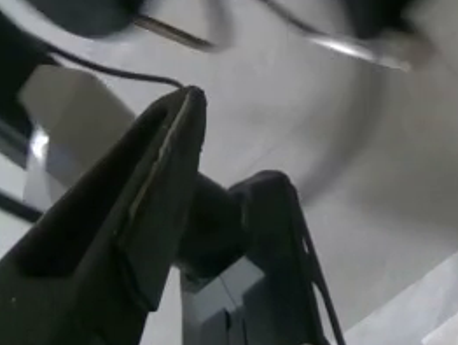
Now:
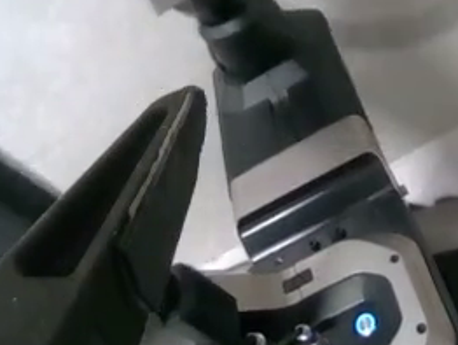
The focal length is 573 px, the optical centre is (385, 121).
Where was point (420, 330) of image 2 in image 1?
out of view
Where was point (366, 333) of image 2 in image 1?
out of view
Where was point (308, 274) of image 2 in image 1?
out of view
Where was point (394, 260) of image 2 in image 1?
out of view
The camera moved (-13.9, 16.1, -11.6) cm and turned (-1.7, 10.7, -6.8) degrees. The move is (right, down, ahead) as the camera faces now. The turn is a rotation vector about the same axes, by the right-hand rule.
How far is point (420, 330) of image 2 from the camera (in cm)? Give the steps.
Same point in image 1: out of view, so can't triangulate
Estimated depth ≈ 41.9 cm
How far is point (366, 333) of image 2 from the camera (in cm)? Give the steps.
Same point in image 1: out of view, so can't triangulate
Estimated depth ≈ 43.6 cm
